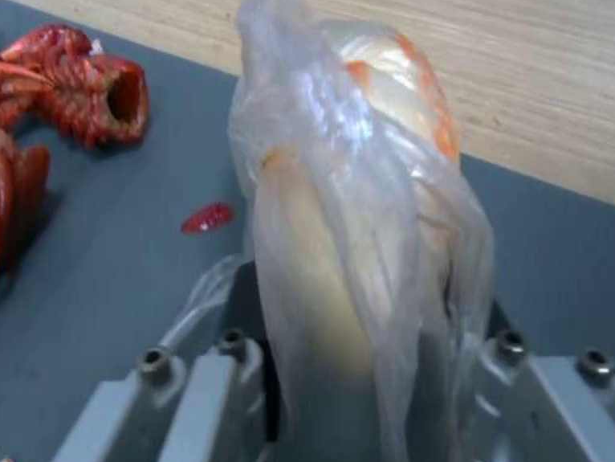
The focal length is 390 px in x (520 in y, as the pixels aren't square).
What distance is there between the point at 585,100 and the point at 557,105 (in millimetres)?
14

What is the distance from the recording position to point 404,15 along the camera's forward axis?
0.628ft

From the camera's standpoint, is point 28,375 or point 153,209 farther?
point 153,209

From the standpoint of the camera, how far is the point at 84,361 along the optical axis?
109mm

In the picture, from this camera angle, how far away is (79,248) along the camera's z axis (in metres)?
0.127

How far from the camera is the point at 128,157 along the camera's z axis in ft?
0.479

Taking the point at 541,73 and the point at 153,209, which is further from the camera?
the point at 541,73

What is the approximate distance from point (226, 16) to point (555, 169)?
158mm

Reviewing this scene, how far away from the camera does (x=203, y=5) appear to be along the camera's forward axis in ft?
0.657

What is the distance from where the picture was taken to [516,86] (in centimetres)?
16.4

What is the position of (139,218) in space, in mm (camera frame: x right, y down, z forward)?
(-56, -3, 133)

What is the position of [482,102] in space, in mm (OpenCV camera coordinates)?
(72, -40, 159)

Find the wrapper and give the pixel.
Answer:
(350, 191)

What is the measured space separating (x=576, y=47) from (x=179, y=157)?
0.183 meters

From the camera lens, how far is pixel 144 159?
0.477 feet

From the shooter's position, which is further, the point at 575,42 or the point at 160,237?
the point at 575,42

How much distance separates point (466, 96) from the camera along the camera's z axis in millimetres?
161

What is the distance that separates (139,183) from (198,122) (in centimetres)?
3.0
